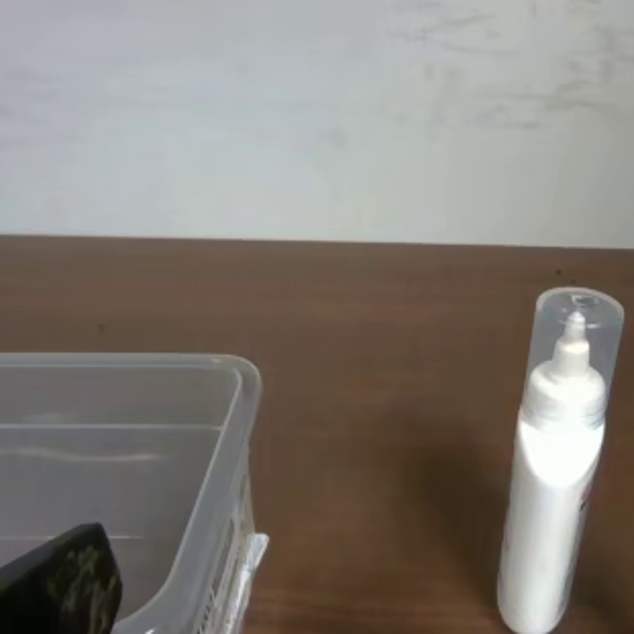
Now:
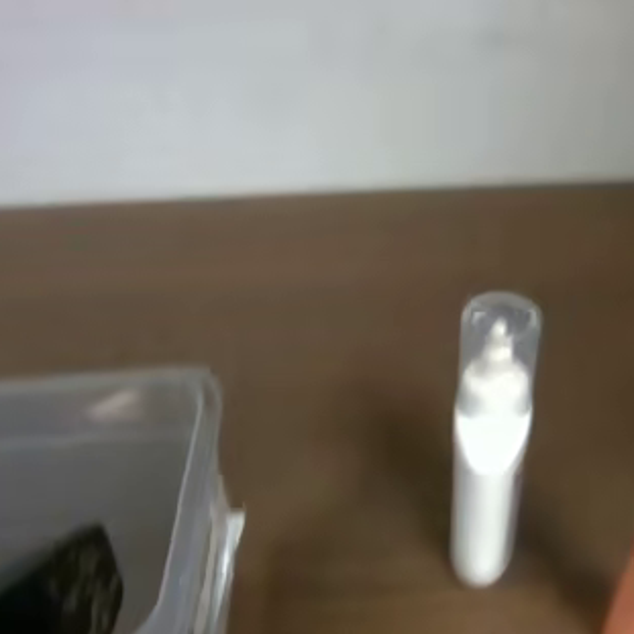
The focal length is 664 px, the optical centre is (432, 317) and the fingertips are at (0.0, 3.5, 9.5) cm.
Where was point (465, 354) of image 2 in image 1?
[533, 357]
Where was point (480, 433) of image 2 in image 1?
[545, 444]
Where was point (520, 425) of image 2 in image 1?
[592, 438]
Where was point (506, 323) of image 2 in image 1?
[586, 314]
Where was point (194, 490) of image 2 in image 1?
[219, 481]
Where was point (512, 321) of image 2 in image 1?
[593, 312]
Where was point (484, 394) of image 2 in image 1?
[554, 395]
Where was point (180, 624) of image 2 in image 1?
[187, 619]
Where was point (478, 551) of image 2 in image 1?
[533, 588]
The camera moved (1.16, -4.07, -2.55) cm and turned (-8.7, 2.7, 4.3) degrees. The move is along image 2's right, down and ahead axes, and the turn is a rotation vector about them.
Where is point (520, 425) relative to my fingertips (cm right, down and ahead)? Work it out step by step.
Match in image 1: (592, 438)
Lens distortion: small
Corrected for the turn = (592, 438) rotated by (8.7, -2.7, -4.3) degrees = (562, 324)
Shift in y = 324 - 425 = -101 px
Pixels from centre = 324 - 317 = 7 px
Depth = (focal length * move down - pixels from centre * move ahead) / shift = (664 * (-4.07) - 7 * (-2.55)) / (-101) = (-2702.48 - (-17.85)) / (-101) = -2684.63 / (-101) = 26.6 cm
Right of the camera = (x - centre x) * depth / focal length = (520 - 432) * 26.6 / 664 = 3.5 cm
Down from the camera = (y - centre y) * depth / focal length = (425 - 317) * 26.6 / 664 = 4.3 cm
From the fingertips = (right, down, depth) - fingertips = (3.5, 4.3, 26.6) - (0.0, 3.5, 9.5) = (3.5, 0.8, 17.1) cm
Between the fingers? no
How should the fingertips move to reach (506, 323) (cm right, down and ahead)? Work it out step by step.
Match in image 1: (586, 314)
Lens distortion: small
Corrected for the turn = (586, 314) rotated by (8.7, -2.7, -4.3) degrees = (551, 202)
Shift in y = 202 - 323 = -121 px
Pixels from centre = 202 - 317 = -115 px
Depth = (focal length * move down - pixels from centre * move ahead) / shift = (664 * (-4.07) - (-115) * (-2.55)) / (-121) = (-2702.48 - 293.25) / (-121) = -2995.73 / (-121) = 24.8 cm
Right of the camera = (x - centre x) * depth / focal length = (506 - 432) * 24.8 / 664 = 2.8 cm
Down from the camera = (y - centre y) * depth / focal length = (323 - 317) * 24.8 / 664 = 0.2 cm
From the fingertips = (right, down, depth) - fingertips = (2.8, 0.2, 24.8) - (0.0, 3.5, 9.5) = (2.8, -3.3, 15.3) cm
Between the fingers? no
